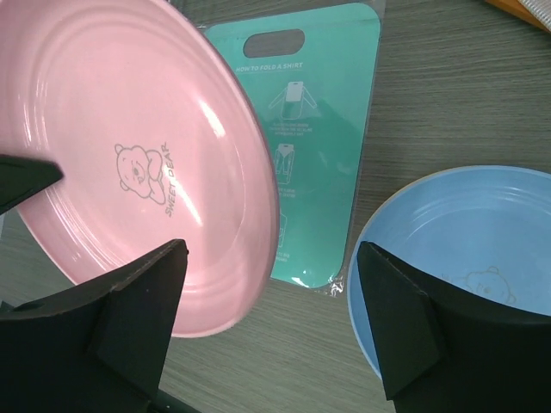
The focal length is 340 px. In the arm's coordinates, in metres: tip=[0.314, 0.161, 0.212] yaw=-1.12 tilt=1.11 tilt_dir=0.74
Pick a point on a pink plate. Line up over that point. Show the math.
Pink plate: pixel (117, 94)
Where the gripper would land: (270, 246)
Offset right in the picture ≈ -0.084 m
Offset up in the picture ≈ 0.082 m
Picture right, in the arm's axes = (cos(yaw), sin(yaw)) = (cos(-1.12), sin(-1.12)) = (0.436, -0.900)
Picture up, in the arm's axes = (-sin(yaw), cos(yaw)) = (0.900, 0.436)
Move = offset right × picture right + offset up × picture up = -0.084 × (0.436, -0.900) + 0.082 × (0.900, 0.436) = (0.037, 0.111) m
Target = tip + move = (0.314, 0.161) + (0.037, 0.111) = (0.351, 0.272) m
Length of the move = √(0.037² + 0.111²) = 0.117 m
Lined up already (within 0.02 m)? 0.117 ≥ 0.02, so no
